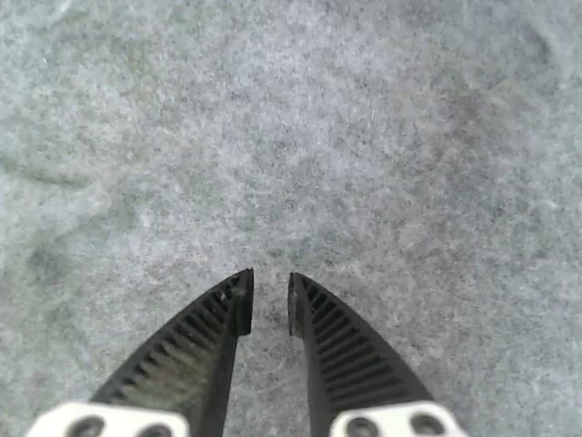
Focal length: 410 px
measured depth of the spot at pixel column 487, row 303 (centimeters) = 14.5
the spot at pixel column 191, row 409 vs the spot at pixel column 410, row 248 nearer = spot at pixel column 191, row 409
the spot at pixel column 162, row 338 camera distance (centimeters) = 9.2
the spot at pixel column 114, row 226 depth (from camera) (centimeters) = 13.5
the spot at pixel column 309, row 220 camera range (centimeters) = 14.1
